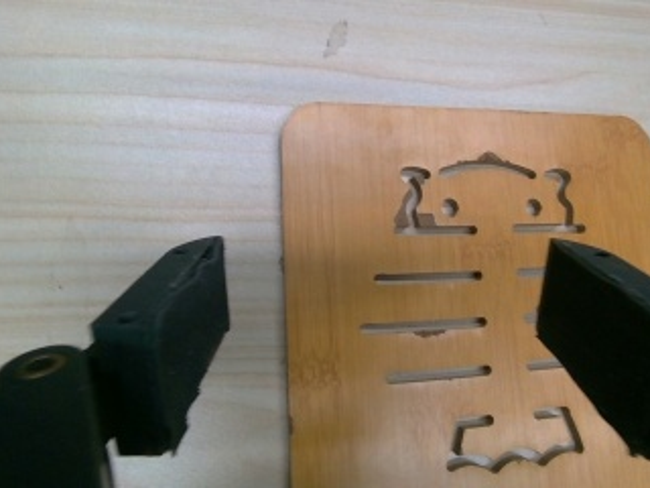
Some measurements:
I'd like the distance from the camera to the point at 175,399. Report lengths in millimetres.
=> 73 millimeters.
What's the camera depth reading for the point at 531,430 in millimetres?
=> 139 millimeters.
Is the point at 220,458 farther from the camera than the point at 482,135?
=> No.
